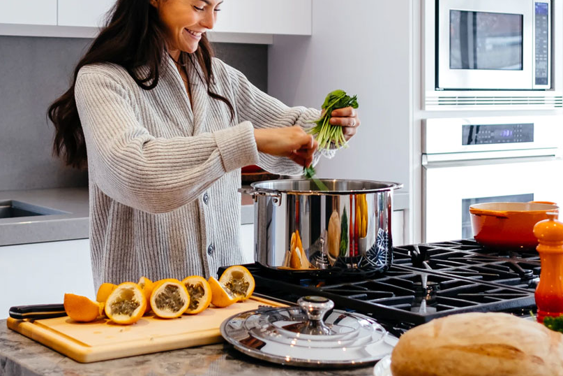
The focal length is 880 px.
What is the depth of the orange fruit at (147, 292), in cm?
129.8
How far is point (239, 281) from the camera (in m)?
1.407
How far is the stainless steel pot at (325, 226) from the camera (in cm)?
138.4
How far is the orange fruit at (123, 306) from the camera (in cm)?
125.0
